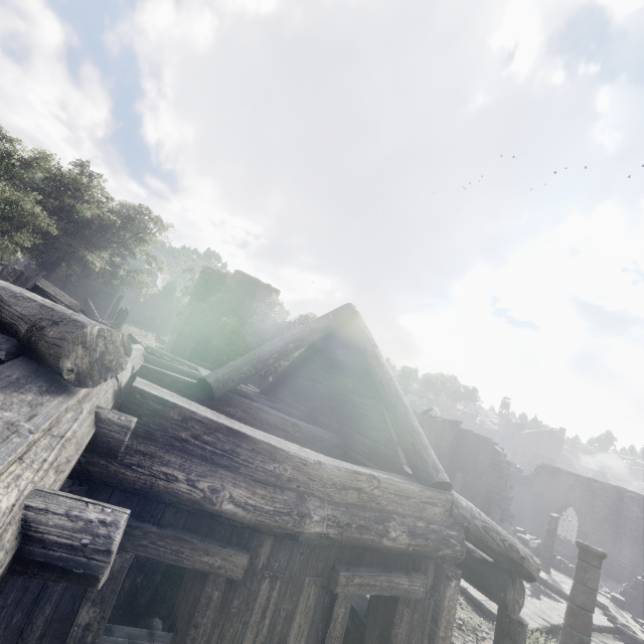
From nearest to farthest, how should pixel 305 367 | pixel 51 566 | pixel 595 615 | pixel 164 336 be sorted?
pixel 51 566 < pixel 305 367 < pixel 595 615 < pixel 164 336

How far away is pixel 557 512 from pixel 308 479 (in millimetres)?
38123

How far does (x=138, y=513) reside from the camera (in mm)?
2898

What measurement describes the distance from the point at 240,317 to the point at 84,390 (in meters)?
24.5

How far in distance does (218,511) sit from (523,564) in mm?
4541

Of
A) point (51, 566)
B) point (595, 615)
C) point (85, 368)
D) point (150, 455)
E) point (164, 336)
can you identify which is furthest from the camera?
point (164, 336)

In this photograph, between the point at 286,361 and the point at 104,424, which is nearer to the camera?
the point at 104,424

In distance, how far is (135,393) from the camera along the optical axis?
2.91 metres

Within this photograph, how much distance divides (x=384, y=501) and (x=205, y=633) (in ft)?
7.23

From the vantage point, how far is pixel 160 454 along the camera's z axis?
293 cm

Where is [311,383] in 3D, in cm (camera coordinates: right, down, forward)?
(-30, 177, 923)

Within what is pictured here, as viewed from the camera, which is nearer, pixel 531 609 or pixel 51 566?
pixel 51 566

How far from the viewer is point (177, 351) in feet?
78.6

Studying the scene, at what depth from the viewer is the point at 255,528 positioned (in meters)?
3.25

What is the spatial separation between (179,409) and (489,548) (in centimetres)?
493

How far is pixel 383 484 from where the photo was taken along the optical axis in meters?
4.00

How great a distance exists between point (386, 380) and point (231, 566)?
156 inches

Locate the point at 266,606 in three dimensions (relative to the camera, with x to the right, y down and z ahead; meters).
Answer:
(-0.57, 2.89, 3.27)

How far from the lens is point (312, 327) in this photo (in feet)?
24.2

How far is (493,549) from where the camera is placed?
4.80 metres

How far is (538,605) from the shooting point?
42.5ft

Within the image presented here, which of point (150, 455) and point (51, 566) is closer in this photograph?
point (51, 566)

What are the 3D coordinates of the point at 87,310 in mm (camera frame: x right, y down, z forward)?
(-6180, -304, 8469)
